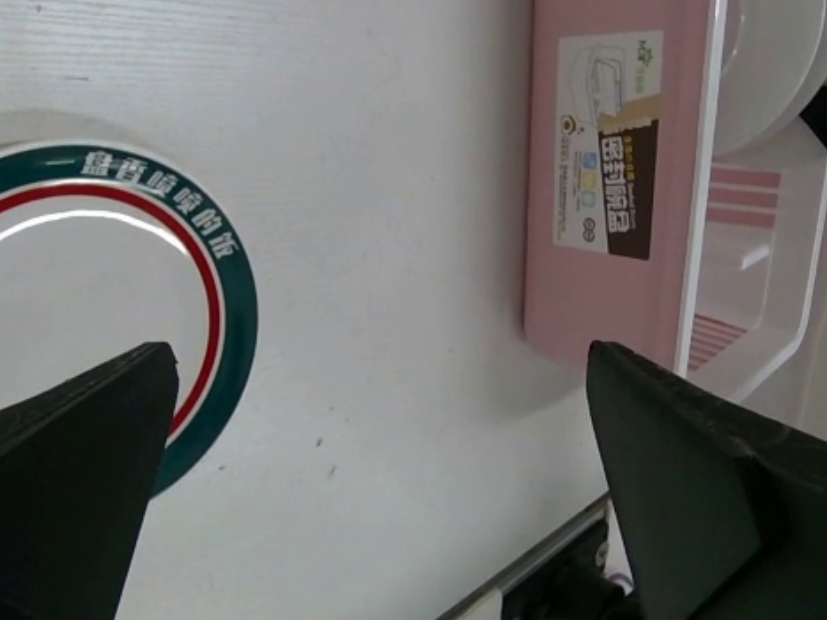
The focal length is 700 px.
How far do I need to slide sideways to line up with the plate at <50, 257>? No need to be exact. left: 0.14 m
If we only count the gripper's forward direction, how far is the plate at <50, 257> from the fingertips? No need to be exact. 0.11 m
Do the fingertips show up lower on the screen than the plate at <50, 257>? yes
